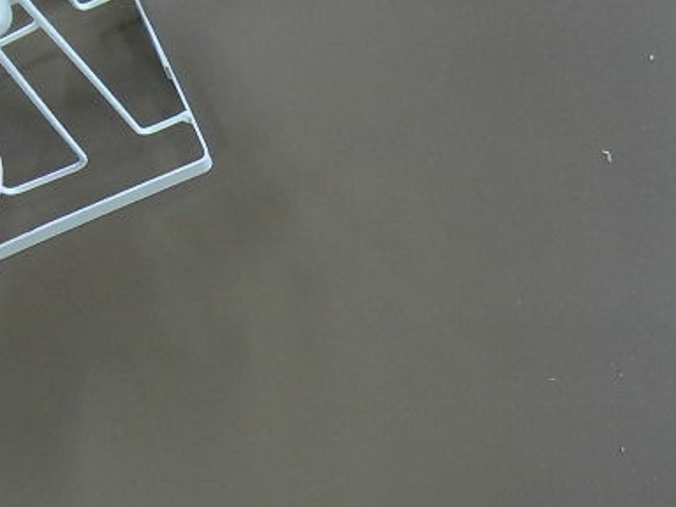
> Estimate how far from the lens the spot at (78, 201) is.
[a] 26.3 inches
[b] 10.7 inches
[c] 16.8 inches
c
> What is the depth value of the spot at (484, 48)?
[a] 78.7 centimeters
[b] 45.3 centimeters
b
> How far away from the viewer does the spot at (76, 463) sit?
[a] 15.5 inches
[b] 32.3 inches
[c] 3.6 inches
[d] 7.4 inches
a
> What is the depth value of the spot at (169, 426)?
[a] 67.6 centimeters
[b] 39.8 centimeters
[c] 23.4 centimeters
b
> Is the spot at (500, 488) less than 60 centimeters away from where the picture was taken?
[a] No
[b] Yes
b
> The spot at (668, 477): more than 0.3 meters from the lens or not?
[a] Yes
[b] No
a
